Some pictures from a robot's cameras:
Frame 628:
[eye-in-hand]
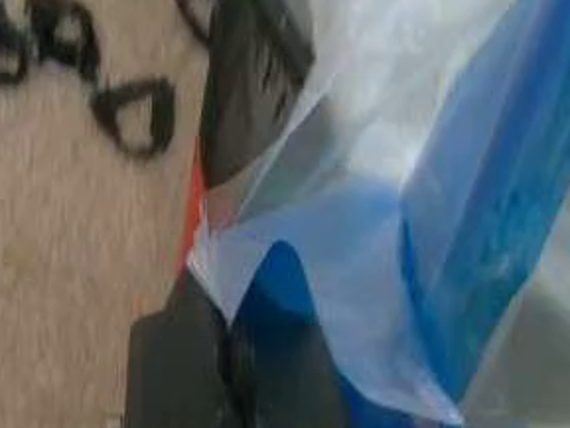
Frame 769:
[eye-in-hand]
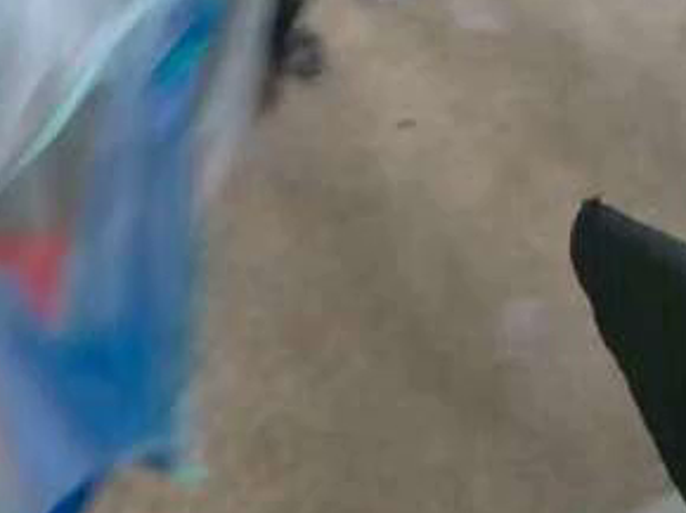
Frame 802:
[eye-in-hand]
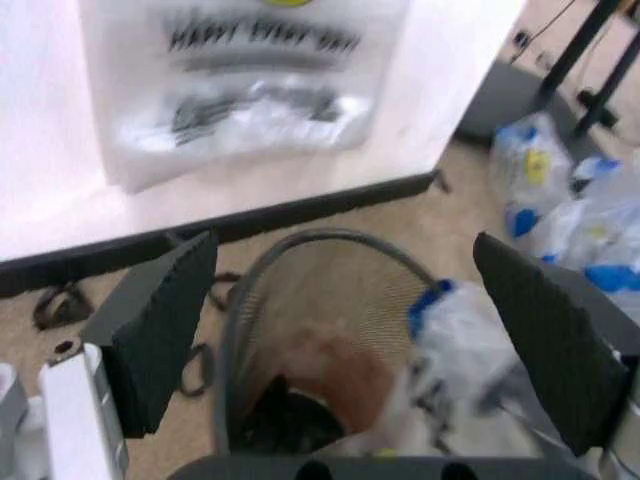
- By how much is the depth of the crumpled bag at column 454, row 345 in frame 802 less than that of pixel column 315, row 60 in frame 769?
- 0.317 meters.
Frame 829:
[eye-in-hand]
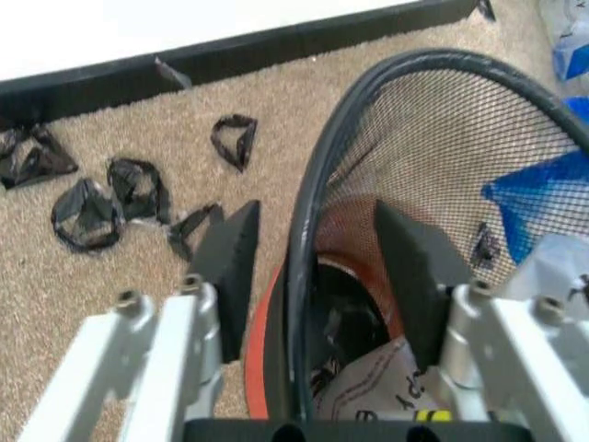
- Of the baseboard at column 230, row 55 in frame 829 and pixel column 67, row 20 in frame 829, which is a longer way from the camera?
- The baseboard at column 230, row 55 in frame 829.
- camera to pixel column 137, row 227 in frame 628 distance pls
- 0.442 meters.
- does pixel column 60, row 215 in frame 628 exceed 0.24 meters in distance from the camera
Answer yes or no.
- Yes.
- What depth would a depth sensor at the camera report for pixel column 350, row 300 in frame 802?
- 0.344 meters.
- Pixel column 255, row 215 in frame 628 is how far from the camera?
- 0.127 meters.
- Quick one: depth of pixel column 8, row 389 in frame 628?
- 0.366 meters.
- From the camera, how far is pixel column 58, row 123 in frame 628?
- 0.456 meters.
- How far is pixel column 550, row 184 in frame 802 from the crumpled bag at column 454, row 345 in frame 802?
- 0.684 meters.
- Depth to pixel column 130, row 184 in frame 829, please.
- 0.337 meters.
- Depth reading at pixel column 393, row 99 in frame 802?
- 0.565 meters.
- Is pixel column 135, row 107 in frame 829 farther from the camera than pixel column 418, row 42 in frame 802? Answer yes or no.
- No.
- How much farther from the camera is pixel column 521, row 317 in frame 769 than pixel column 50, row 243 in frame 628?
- 0.108 meters.
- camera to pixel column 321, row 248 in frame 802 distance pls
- 0.308 meters.
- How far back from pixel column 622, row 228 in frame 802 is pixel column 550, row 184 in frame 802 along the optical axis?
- 0.104 meters.
